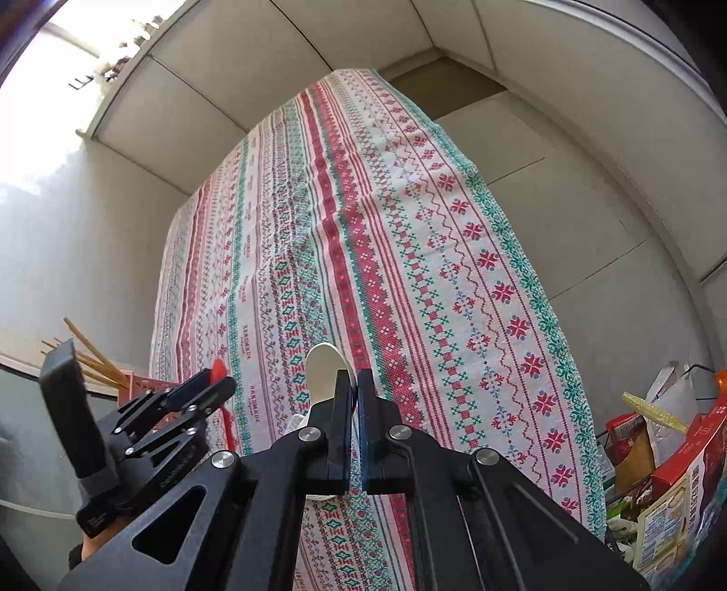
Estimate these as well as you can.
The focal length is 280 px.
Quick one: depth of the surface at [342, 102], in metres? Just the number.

0.372

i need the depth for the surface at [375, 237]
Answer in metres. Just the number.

0.257

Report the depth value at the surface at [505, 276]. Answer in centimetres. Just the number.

18.9

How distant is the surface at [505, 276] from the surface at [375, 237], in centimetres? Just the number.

12.5

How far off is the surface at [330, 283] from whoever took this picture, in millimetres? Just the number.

268

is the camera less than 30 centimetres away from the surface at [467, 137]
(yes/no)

no

